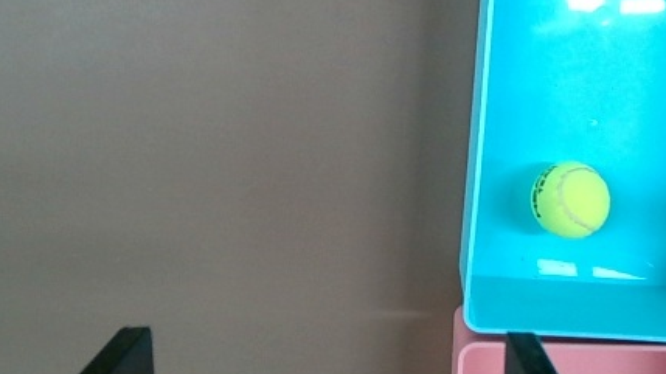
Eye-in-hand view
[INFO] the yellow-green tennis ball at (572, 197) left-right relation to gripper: right
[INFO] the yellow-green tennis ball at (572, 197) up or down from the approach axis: down
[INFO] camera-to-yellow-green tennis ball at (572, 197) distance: 493 mm
